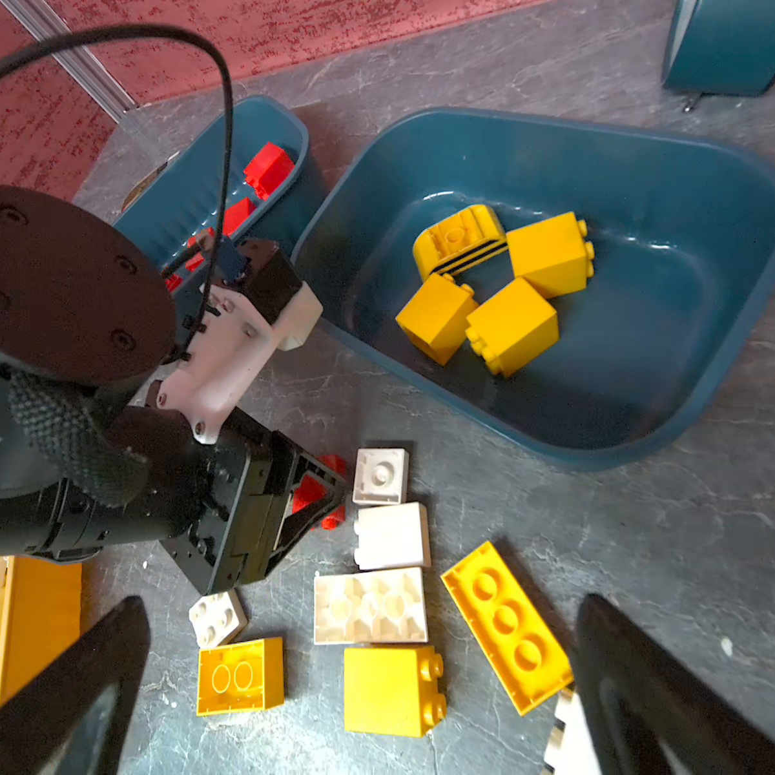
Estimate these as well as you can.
Operator: How far should the end effector advance along its axis to be level with the yellow brick at 552,254?
Robot: 7.5 inches
Operator: Before grasping the yellow brick at 552,254, what lateral and vertical alignment move is needed?
Robot: 4.6 inches to the right, then 1.3 inches up
Operator: How far is the white lego at 367,606 displaced sideways from the gripper fingers?
Robot: 0.4 inches to the right
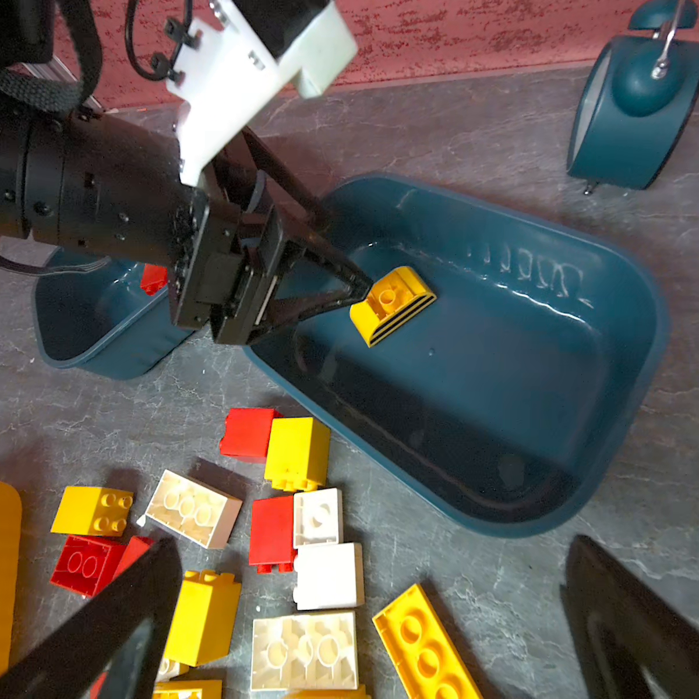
Operator: How far should the end effector advance along its axis to be level with the red lego at 250,420?
Robot: 6.7 inches
Operator: Before grasping the teal alarm clock at 642,88, what lateral and vertical alignment move is needed?
Robot: 6.6 inches to the right, then 4.2 inches up
Operator: How far is the red lego at 250,420 displaced sideways from the gripper fingers?
Robot: 3.2 inches to the left
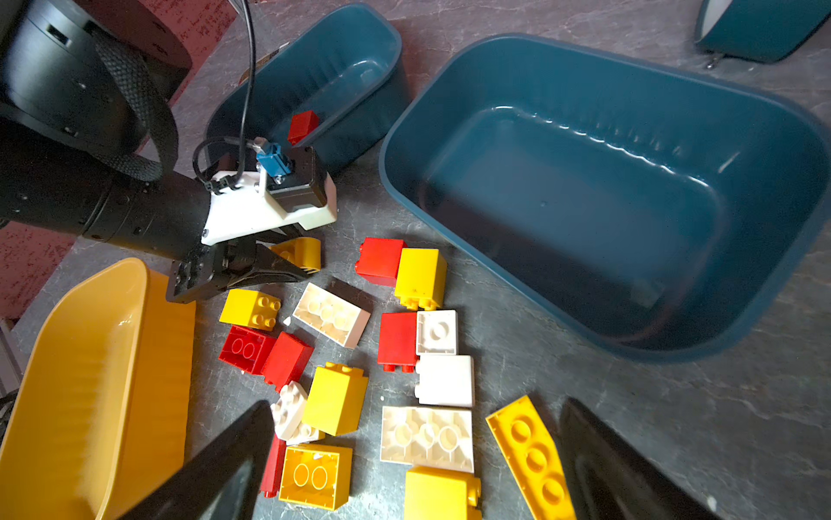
Operator: How far should the end effector advance along its axis to be level with the red lego at 379,261?
Robot: 6.2 inches
Operator: How far is the red lego at 379,261 displaced sideways from the gripper fingers?
Robot: 0.9 inches to the left
